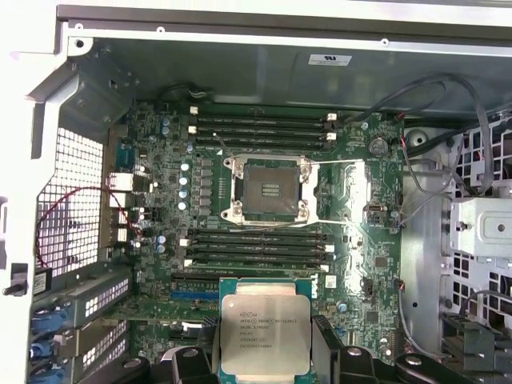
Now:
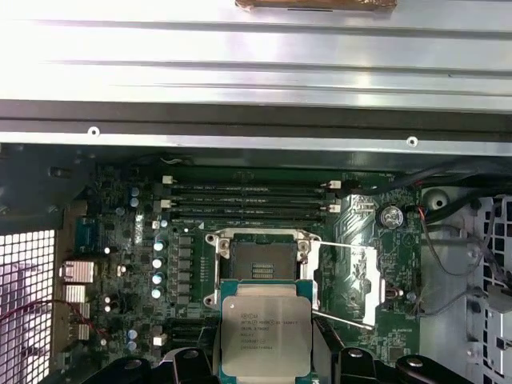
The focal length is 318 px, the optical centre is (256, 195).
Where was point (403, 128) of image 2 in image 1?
[379, 32]
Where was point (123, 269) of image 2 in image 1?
[155, 184]
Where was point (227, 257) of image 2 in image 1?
[241, 177]
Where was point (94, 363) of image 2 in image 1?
[128, 266]
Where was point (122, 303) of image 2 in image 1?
[153, 214]
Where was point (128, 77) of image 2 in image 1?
hidden
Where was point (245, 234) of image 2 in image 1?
[256, 160]
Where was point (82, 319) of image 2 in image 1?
[121, 224]
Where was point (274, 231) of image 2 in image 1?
[281, 157]
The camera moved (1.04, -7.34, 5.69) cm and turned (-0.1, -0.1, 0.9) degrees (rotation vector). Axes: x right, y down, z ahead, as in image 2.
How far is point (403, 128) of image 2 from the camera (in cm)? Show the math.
Same point in image 1: (379, 32)
Lens distortion: small
Corrected for the turn = (379, 32) rotated by (0.1, 0.1, -0.9) degrees = (377, 29)
Shift in y = 29 - 128 = -99 px
Pixels from centre = 29 - 195 = -166 px
Depth = (focal length * move down - pixels from centre * move ahead) / shift = (318 * (-7.34) - (-166) * 5.69) / (-99) = (-2334.12 - (-944.54)) / (-99) = -1389.58 / (-99) = 14.0 cm
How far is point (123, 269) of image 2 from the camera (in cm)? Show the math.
Same point in image 1: (155, 184)
Lens distortion: small
Corrected for the turn = (155, 184) rotated by (0.1, 0.1, -0.9) degrees = (155, 185)
Shift in y = 185 - 269 = -84 px
Pixels from centre = 185 - 195 = -10 px
Depth = (focal length * move down - pixels from centre * move ahead) / shift = (318 * (-7.34) - (-10) * 5.69) / (-84) = (-2334.12 - (-56.9)) / (-84) = -2277.22 / (-84) = 27.1 cm
